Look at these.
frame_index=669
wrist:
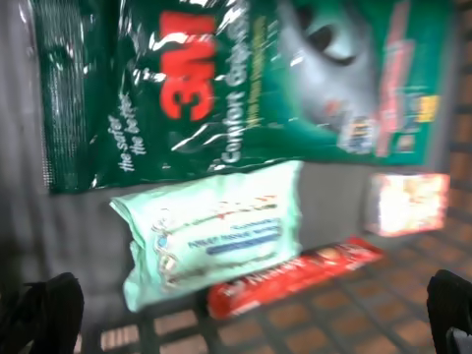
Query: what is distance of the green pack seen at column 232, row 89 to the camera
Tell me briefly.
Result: That's 8.0 in.
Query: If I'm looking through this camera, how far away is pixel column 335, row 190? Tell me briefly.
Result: Around 10.4 in.
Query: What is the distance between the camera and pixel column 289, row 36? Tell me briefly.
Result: Close to 8.0 in.
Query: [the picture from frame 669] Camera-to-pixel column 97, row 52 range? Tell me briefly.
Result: The camera is 6.9 in from pixel column 97, row 52.
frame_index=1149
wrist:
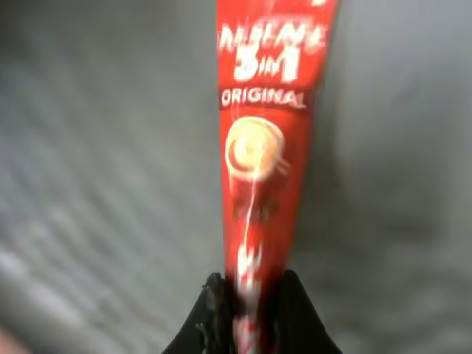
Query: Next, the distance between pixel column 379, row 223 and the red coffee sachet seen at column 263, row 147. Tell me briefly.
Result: I'd say 1.9 in.
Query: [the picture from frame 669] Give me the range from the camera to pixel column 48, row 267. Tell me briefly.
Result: I'd estimate 7.5 in.
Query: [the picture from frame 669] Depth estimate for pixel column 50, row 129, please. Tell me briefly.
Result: 7.0 in from the camera.
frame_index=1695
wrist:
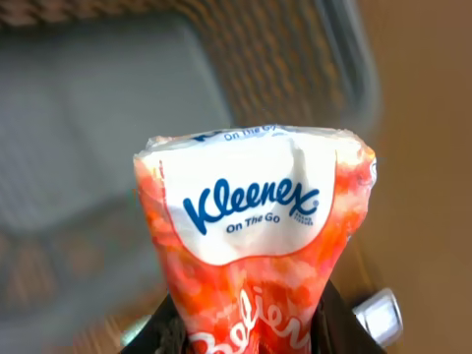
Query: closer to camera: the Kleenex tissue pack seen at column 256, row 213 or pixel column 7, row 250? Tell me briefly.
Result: The Kleenex tissue pack seen at column 256, row 213 sits closer.
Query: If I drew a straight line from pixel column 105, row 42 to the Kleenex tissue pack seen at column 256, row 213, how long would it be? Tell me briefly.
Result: Roughly 18.1 in.
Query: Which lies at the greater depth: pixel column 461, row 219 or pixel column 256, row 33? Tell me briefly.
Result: My answer is pixel column 461, row 219.
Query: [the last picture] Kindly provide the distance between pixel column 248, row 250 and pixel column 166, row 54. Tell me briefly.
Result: Around 18.8 in.
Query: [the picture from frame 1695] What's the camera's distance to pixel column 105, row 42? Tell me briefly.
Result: Somewhere near 17.6 in.
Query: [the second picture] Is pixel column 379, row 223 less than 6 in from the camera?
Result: yes
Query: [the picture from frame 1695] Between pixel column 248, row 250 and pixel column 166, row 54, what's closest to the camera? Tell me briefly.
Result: The nearer one is pixel column 248, row 250.
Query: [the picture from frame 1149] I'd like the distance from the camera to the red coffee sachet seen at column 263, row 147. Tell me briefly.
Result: The depth is 3.5 in.
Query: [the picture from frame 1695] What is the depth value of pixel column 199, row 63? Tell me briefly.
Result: Close to 20.4 in.
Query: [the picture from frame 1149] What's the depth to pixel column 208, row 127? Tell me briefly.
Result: Roughly 4.3 in from the viewpoint.
